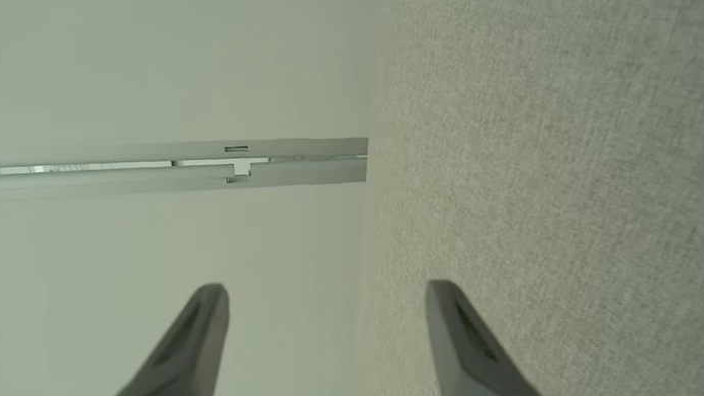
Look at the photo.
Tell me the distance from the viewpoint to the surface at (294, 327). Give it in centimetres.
That's 94.1 centimetres.
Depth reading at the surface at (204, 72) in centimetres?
Roughly 73.4 centimetres.
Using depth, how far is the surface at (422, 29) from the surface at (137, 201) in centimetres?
It's about 61.9 centimetres.
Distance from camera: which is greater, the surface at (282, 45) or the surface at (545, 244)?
The surface at (282, 45) is further.
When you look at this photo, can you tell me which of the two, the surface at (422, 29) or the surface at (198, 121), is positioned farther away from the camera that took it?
It's the surface at (198, 121).
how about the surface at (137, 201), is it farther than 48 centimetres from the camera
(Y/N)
Y
